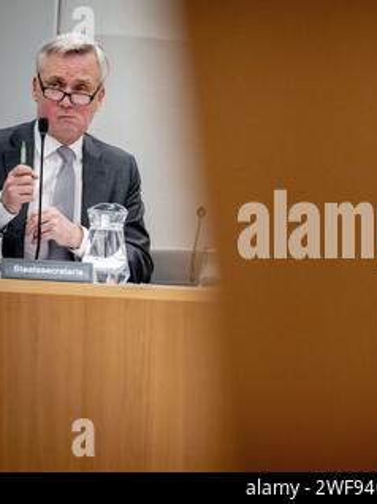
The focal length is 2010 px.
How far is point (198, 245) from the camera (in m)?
5.977
